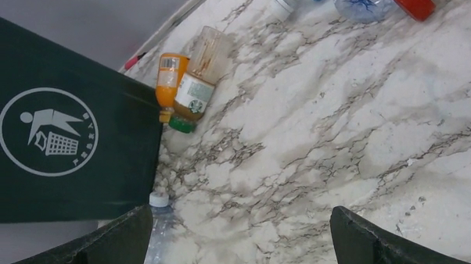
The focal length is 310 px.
Prompt: Turn the picture a quarter turn counterclockwise: would the orange bottle at (174,65) be below or above the white-capped blue-label bottle at (289,4)?
(A) above (B) below
Response: (B)

Prompt: Shifting the gripper to the camera's right: is that moving closer to the orange bottle at (174,65)?
(A) yes (B) no
Response: (B)

Prompt: I want to add a text label beside the white-capped blue-label bottle at (289,4) on its side facing the gripper. Should it go to the left or right of the white-capped blue-label bottle at (289,4)?
(A) left (B) right
Response: (A)

